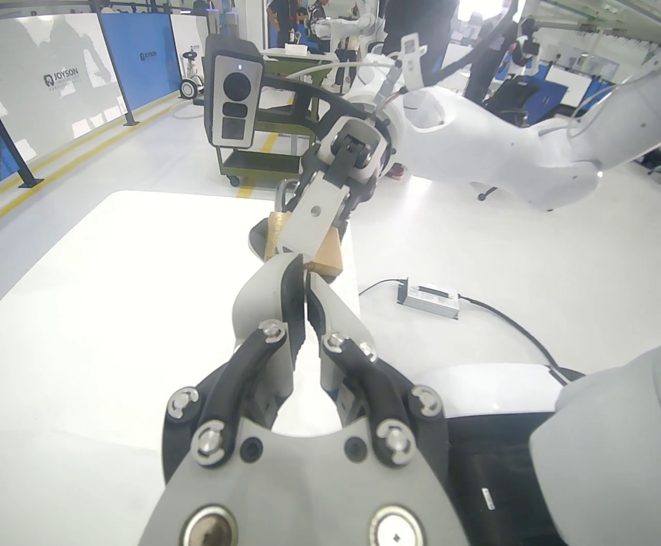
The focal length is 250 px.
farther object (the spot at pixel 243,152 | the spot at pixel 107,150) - The spot at pixel 107,150.
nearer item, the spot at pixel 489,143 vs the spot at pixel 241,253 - The spot at pixel 489,143.
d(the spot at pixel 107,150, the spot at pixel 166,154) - 0.58m.
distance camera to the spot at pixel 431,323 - 1.14m.
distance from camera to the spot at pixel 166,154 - 2.23m.
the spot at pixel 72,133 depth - 2.01m.
